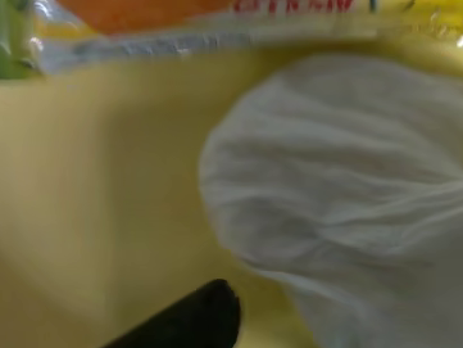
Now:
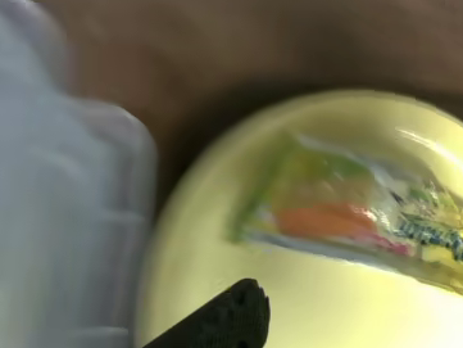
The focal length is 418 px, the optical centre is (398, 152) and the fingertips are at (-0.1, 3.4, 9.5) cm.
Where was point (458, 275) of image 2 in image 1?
[450, 10]
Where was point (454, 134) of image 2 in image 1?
out of view
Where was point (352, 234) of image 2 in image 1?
[234, 2]
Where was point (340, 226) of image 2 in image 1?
out of view
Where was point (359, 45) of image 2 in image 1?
out of view
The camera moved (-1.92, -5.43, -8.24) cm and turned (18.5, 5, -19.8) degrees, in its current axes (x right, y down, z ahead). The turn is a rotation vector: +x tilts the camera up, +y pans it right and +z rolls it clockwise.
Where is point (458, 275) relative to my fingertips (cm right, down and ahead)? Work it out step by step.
Match in image 1: (450, 10)
Lens distortion: small
Without the rotation = (450, 10) rotated by (-18.5, -5, 19.8) degrees = (432, 166)
Disparity in y = 166 − 275 = -109 px
Pixels from centre = 166 − 152 = 14 px
Depth = (focal length × move down − pixels from centre × move ahead) ÷ disparity = (418 × (-5.43) − 14 × (-8.24)) ÷ (-109) = (-2269.74 − (-115.36)) ÷ (-109) = -2154.38 ÷ (-109) = 19.8 cm
Right of the camera = (x − centre x) × depth ÷ focal length = (458 − 398) × 19.8 ÷ 418 = 2.8 cm
Down from the camera = (y − centre y) × depth ÷ focal length = (275 − 152) × 19.8 ÷ 418 = 5.8 cm
Offset = (right, down, depth) − fingertips = (2.8, 5.8, 19.8) − (-0.1, 3.4, 9.5) = (2.9, 2.4, 10.3) cm
Between the fingers? no
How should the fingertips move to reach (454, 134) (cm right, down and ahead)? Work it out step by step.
Match in image 1: out of view, so can't triangulate
Depth by eye ≈ 21.6 cm
Right of the camera = (x − centre x) × depth ÷ focal length = (454 − 398) × 21.6 ÷ 418 = 2.9 cm
Down from the camera = (y − centre y) × depth ÷ focal length = (134 − 152) × 21.6 ÷ 418 = -0.9 cm
Offset = (right, down, depth) − fingertips = (2.9, -0.9, 21.6) − (-0.1, 3.4, 9.5) = (3.0, -4.3, 12.1) cm
Between the fingers? no
